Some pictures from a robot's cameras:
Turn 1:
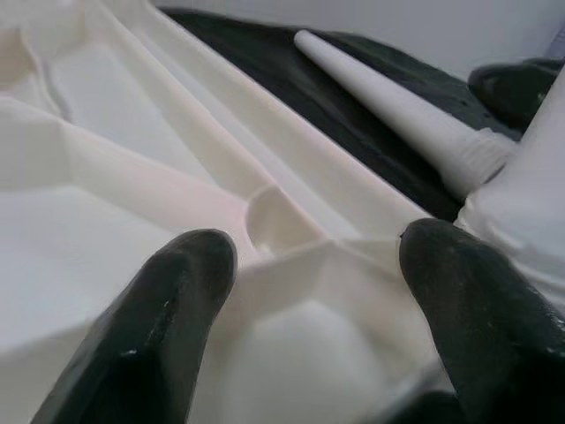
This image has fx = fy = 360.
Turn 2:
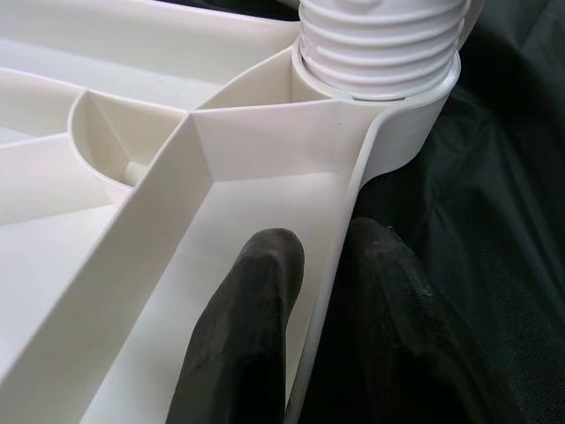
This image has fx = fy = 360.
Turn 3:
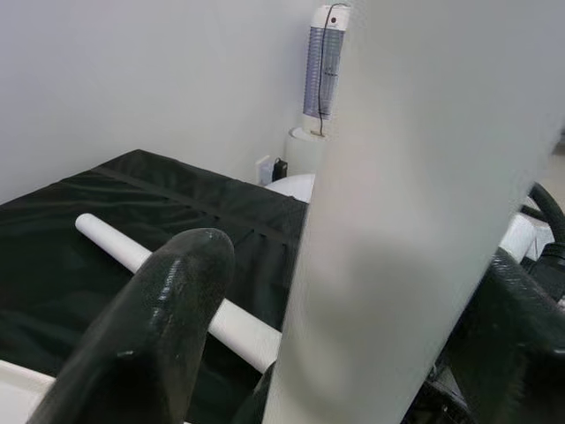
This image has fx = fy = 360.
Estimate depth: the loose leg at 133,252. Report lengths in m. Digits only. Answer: 0.379
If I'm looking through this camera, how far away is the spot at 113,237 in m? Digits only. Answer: 0.401
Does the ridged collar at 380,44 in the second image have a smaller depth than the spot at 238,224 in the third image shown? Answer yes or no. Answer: Yes
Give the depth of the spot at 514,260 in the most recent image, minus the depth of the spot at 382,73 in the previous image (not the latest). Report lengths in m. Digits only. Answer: -0.041
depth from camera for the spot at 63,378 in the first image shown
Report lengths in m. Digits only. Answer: 0.056
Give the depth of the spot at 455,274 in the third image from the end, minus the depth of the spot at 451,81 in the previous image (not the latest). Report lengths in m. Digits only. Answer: -0.062
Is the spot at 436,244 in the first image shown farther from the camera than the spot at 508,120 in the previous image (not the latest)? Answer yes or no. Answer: No
